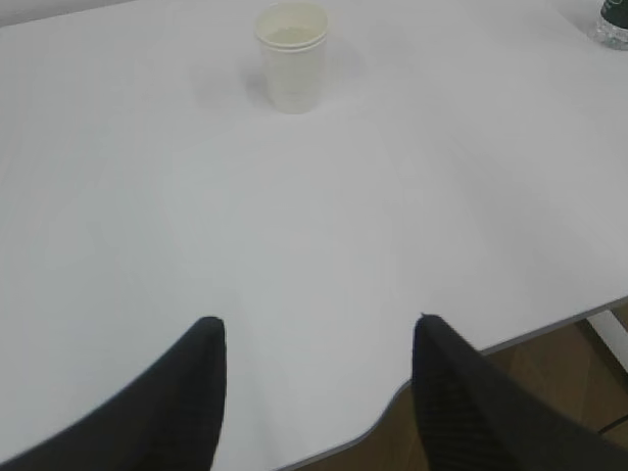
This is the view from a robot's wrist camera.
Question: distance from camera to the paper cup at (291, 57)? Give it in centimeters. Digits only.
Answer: 44.0

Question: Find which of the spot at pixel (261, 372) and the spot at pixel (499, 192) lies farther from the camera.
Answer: spot at pixel (499, 192)

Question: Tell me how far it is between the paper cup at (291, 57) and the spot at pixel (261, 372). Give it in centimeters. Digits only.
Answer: 26.8

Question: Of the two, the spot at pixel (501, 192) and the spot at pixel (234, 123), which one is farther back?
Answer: spot at pixel (234, 123)

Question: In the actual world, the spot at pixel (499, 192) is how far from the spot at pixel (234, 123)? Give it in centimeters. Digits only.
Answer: 25.5

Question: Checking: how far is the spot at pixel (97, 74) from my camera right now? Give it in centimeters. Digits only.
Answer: 54.3

